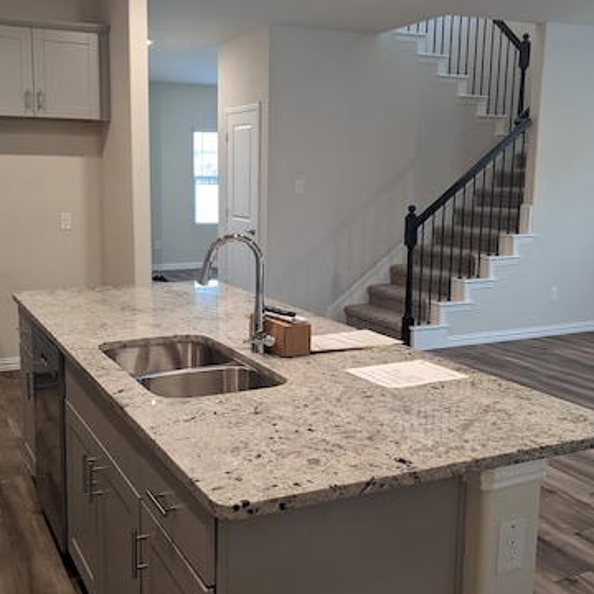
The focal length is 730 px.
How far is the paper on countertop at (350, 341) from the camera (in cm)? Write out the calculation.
Endpoints: (310, 348), (400, 340)
Actual size ≈ 30.5 cm
Size in the image = √((400 − 310)² + (348 − 340)²) = 90 px
Distance from the camera = focal length × actual size / size in the image = 730 × 30.5 / 90 = 247.4 cm
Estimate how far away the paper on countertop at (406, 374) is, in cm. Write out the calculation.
Endpoints: (346, 370), (467, 377)
Actual size ≈ 34.6 cm
Size in the image = √((467 − 346)² + (377 − 370)²) = 121 px
Distance from the camera = focal length × actual size / size in the image = 730 × 34.6 / 121 = 208.7 cm
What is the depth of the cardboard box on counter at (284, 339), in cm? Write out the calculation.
Endpoints: (264, 331), (311, 331)
Actual size ≈ 14.6 cm
Size in the image = 311 − 264 = 47 px
Distance from the camera = focal length × actual size / size in the image = 730 × 14.6 / 47 = 226.8 cm
